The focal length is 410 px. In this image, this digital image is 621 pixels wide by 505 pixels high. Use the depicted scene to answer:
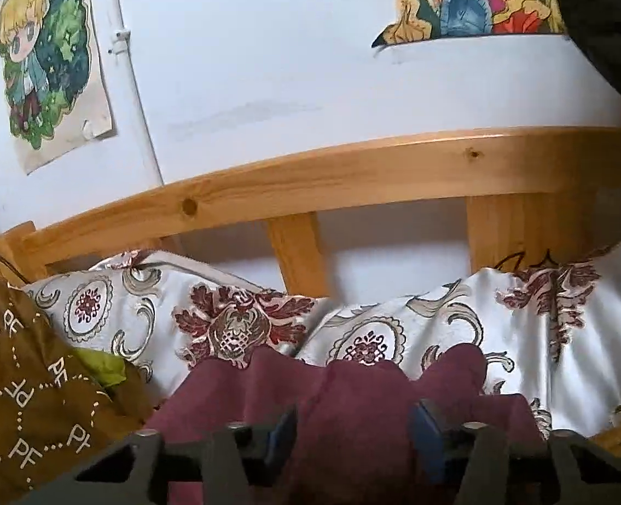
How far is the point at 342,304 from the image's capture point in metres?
0.408

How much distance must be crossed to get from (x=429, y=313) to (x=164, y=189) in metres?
0.304

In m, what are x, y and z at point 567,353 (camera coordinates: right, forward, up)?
(0.160, 0.214, -0.059)

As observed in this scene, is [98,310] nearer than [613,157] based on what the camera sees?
No

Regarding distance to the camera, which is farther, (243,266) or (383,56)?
(243,266)

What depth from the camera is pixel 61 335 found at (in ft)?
1.328

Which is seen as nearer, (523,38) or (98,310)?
(523,38)

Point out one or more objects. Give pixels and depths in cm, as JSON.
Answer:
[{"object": "floral pillow", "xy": [515, 316], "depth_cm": 27.6}]

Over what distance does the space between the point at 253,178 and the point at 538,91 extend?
0.936 feet

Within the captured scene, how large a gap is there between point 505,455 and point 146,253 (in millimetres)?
460

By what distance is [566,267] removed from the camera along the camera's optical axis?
0.911 feet

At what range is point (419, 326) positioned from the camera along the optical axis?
0.321m

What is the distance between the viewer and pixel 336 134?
16.14 inches

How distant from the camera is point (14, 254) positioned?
0.549m

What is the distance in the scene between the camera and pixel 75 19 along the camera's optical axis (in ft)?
1.431

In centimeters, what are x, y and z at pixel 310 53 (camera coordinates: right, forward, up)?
(-0.5, 38.5, 20.3)

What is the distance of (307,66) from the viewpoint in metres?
0.392

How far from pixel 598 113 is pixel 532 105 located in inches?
2.72
